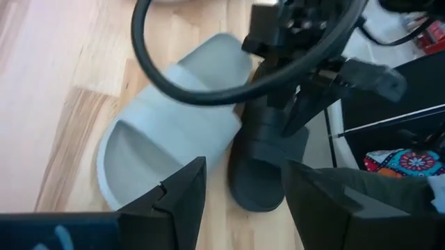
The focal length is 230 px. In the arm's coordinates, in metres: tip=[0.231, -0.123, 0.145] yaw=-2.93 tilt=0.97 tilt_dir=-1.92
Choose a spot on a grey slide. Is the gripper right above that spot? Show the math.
Grey slide: at (163, 136)
Going straight down, the gripper lands at: (141, 196)
Offset right in the picture ≈ -0.006 m, ignoring height (the point only appears right of the landing spot because of the viewpoint)
Offset up in the picture ≈ 0.044 m
Picture right, in the arm's axes = (cos(yaw), sin(yaw)) = (cos(-2.93), sin(-2.93)) = (-0.978, -0.210)
Picture up, in the arm's axes = (-sin(yaw), cos(yaw)) = (0.210, -0.978)
Move = offset right * picture right + offset up * picture up = -0.006 * (-0.978, -0.210) + 0.044 * (0.210, -0.978) = (0.015, -0.042) m
Goal = tip + move = (0.231, -0.123) + (0.015, -0.042) = (0.246, -0.165) m
Length of the move = sqrt(0.015^2 + (-0.042)^2) = 0.045 m
Lined up (within 0.02 m)? 0.045 >= 0.02, so no
